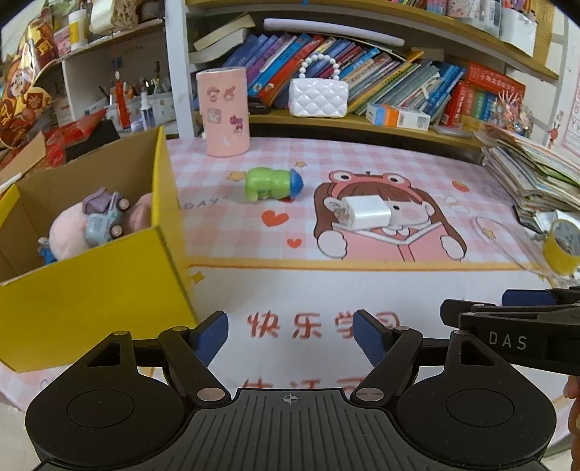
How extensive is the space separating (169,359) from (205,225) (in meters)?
0.26

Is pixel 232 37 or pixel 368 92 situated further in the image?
pixel 368 92

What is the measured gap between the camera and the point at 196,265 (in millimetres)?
273

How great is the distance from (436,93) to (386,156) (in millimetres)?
256

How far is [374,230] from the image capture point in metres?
0.32

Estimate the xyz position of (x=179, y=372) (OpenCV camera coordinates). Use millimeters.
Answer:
(-32, 35, 67)

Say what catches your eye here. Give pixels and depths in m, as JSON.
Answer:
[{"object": "white charger block", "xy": [366, 212], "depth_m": 0.307}, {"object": "small toy car", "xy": [105, 221], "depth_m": 0.213}, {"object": "pink plush", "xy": [65, 236], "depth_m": 0.203}, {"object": "white quilted purse", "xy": [319, 96], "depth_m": 0.494}, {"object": "yellow cardboard box", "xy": [94, 290], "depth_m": 0.138}, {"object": "pink cylinder", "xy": [223, 112], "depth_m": 0.404}]

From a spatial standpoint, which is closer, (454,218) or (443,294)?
(443,294)

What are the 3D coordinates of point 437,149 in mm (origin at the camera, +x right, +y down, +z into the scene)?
(353, -242, 558)

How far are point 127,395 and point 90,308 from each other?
0.13 metres

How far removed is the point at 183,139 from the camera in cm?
53.7

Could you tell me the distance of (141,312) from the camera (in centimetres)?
16.8

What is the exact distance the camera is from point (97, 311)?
14.9 centimetres

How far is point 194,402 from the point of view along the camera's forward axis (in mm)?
56

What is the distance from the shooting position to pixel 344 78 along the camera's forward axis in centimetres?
50.9

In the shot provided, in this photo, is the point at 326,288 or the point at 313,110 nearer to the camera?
the point at 326,288

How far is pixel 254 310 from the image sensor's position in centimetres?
23.7

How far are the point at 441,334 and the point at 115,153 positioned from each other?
0.41 meters
